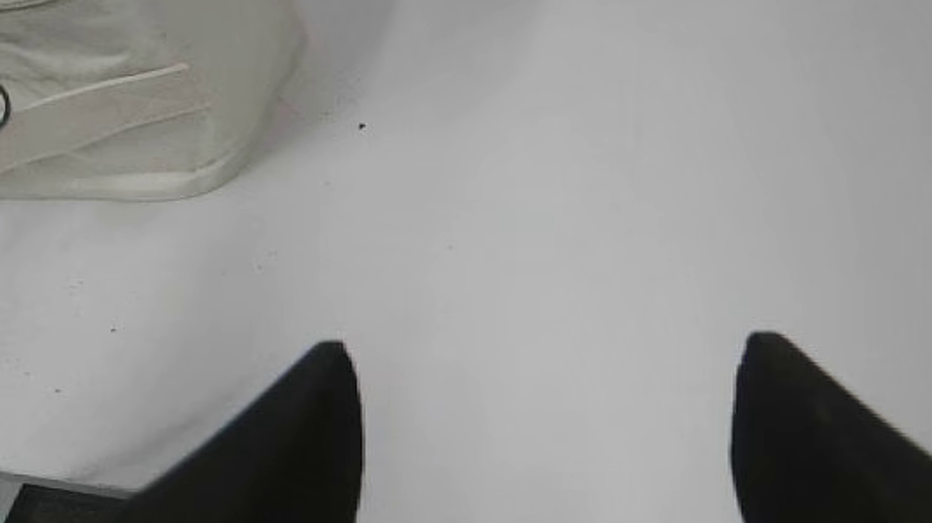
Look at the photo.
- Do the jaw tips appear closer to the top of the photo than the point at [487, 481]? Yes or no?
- yes
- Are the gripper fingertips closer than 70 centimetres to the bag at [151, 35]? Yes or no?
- yes
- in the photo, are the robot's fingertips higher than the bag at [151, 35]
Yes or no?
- no
